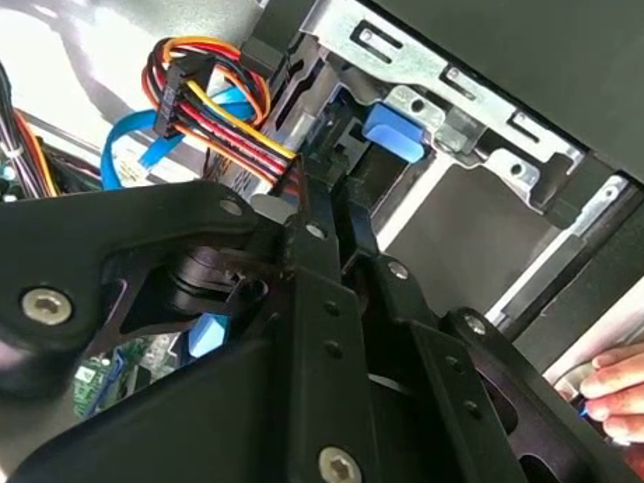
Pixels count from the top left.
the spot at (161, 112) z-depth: 15 centimeters.
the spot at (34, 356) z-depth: 6 centimeters.
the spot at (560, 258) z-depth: 17 centimeters.
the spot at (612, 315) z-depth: 42 centimeters.
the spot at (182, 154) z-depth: 30 centimeters.
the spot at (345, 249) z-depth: 14 centimeters.
